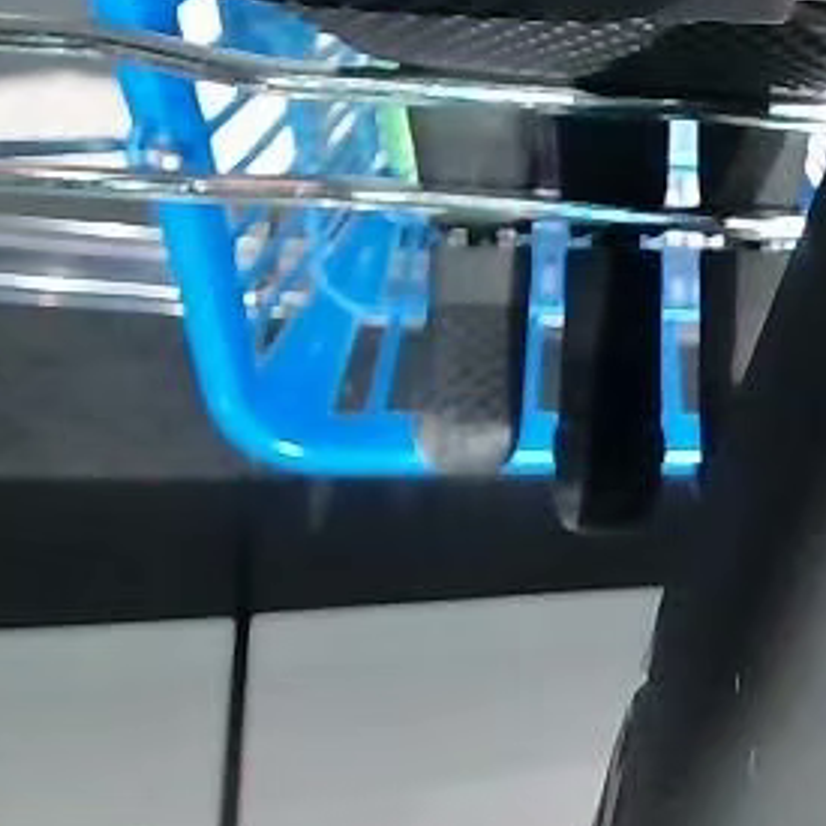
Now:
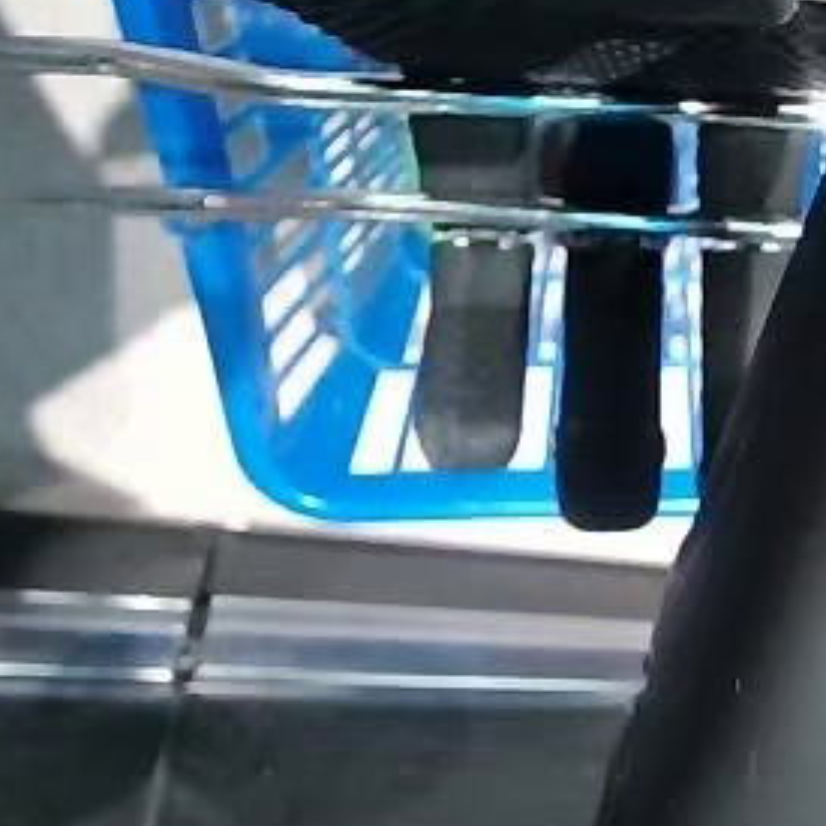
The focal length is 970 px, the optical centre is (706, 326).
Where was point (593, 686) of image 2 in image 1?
hidden
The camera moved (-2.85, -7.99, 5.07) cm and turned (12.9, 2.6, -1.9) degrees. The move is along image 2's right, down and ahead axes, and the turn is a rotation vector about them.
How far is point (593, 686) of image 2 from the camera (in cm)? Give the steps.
Match in image 1: hidden, so can't triangulate
Depth by eye ≈ 62.7 cm
